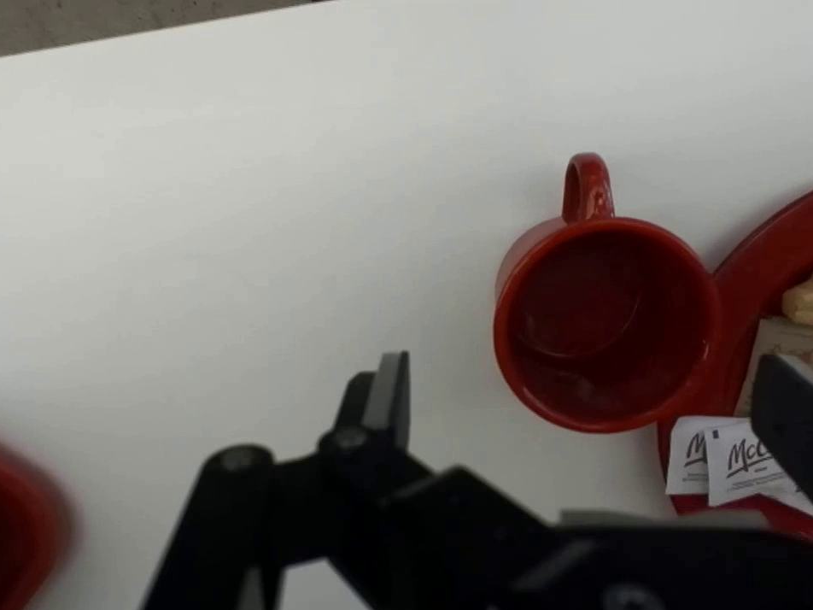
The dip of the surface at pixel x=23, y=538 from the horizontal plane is 8°.
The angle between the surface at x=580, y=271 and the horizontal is 2°.
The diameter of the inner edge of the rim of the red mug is 8.1 cm.
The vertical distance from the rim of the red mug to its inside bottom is 8.1 cm.
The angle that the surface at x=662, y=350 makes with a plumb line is 3°.
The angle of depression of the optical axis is 76°.
